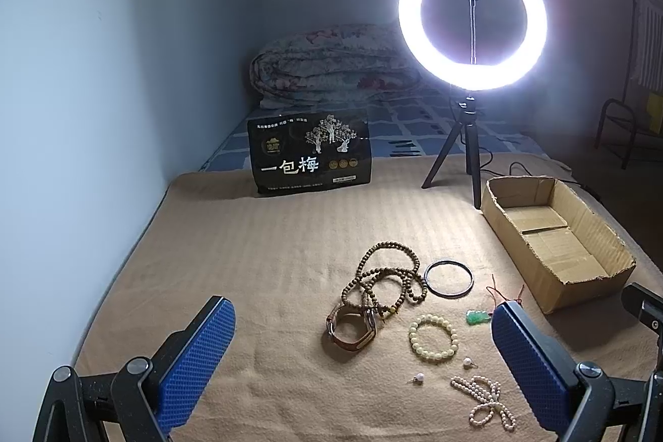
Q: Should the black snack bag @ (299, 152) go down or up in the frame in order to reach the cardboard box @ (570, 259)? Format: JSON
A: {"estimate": "down"}
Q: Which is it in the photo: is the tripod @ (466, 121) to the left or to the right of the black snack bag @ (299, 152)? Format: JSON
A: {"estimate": "right"}
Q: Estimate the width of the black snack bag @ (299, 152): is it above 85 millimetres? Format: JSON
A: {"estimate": true}
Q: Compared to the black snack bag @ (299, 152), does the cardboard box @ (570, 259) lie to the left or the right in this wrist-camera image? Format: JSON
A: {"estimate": "right"}
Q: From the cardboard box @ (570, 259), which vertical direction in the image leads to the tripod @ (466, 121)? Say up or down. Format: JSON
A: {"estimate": "up"}
